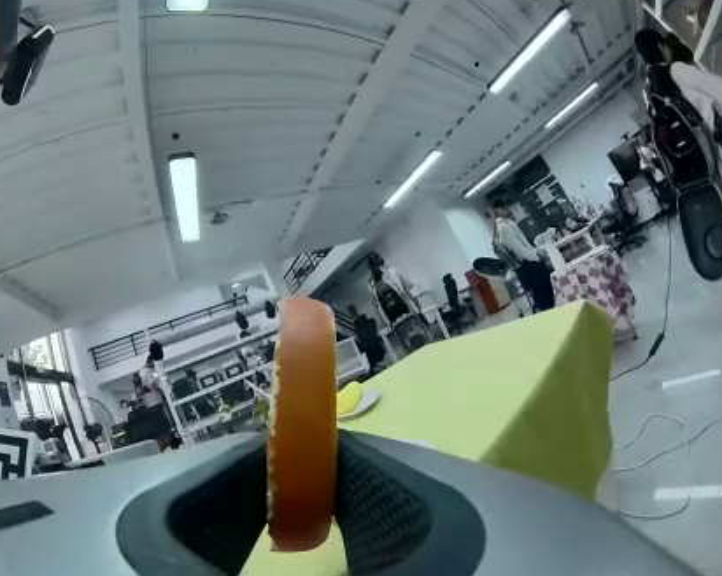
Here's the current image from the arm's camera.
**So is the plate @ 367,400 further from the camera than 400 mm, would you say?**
Yes.

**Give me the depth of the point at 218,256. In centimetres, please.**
389.1

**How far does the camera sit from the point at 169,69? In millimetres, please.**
1175

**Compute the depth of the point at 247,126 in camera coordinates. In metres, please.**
2.039

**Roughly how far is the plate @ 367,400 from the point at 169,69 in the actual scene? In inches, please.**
87.1

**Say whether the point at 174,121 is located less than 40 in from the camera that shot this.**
No.

